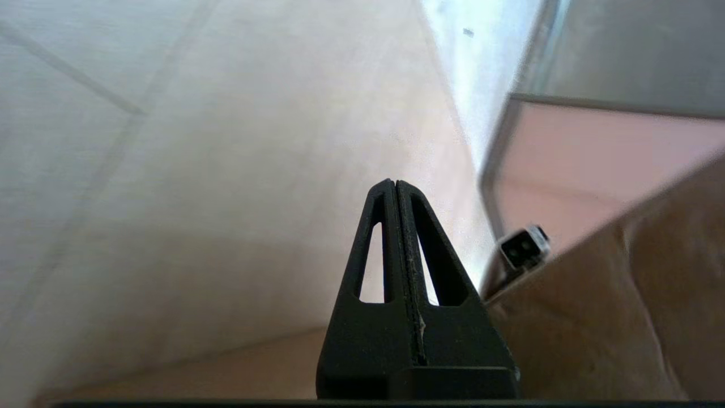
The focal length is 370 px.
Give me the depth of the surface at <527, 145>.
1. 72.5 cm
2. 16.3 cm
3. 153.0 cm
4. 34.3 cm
1
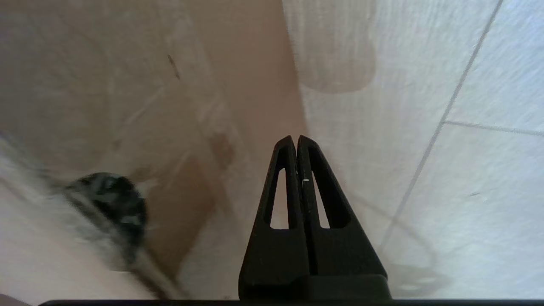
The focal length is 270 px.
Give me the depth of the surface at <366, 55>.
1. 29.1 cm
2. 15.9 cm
2
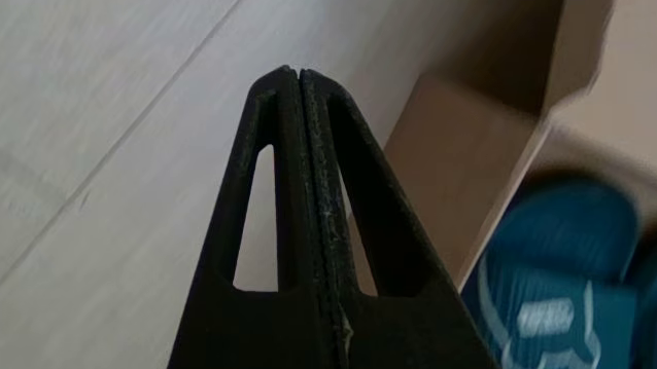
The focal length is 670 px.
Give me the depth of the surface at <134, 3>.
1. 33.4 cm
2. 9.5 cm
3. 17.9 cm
1
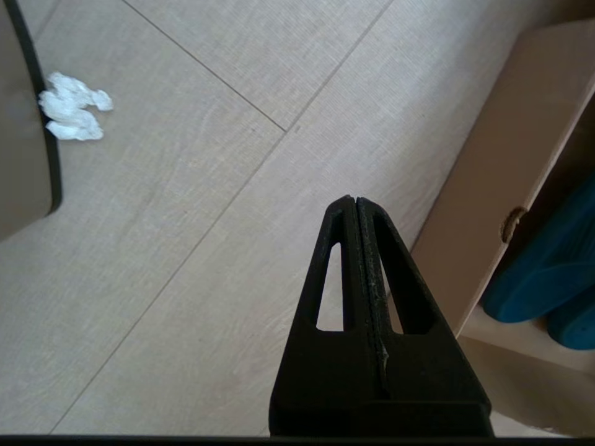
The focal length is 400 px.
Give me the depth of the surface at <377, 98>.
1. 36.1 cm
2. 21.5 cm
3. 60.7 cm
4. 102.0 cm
1
